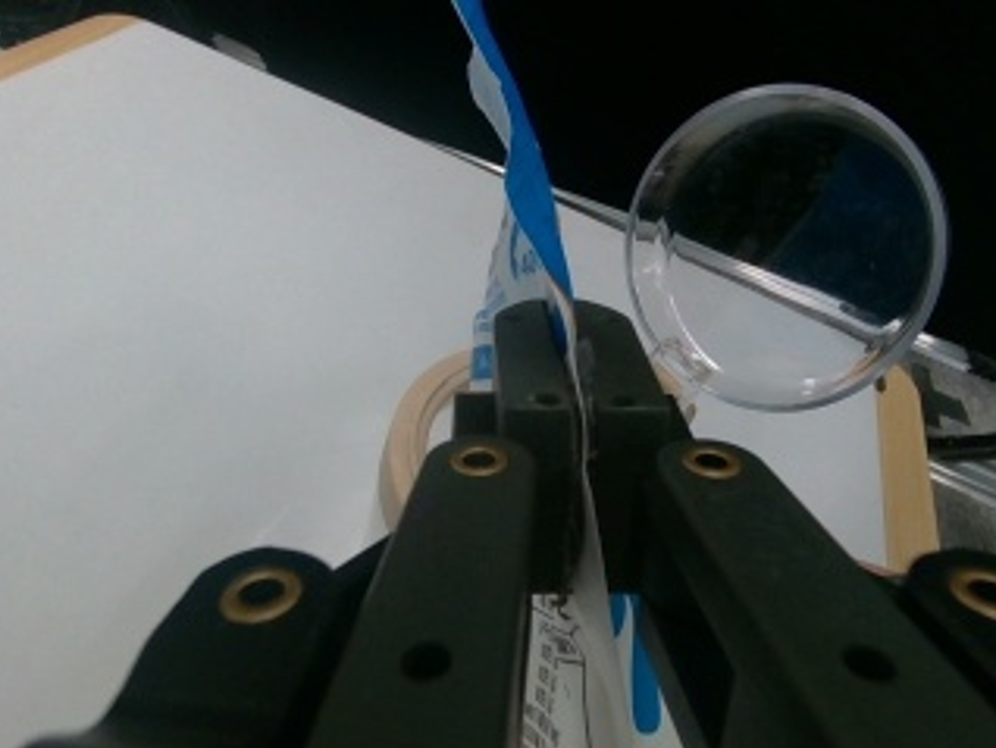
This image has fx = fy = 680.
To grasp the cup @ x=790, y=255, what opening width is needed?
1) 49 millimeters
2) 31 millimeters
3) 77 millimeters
3
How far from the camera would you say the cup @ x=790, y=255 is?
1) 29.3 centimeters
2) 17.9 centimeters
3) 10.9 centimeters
2
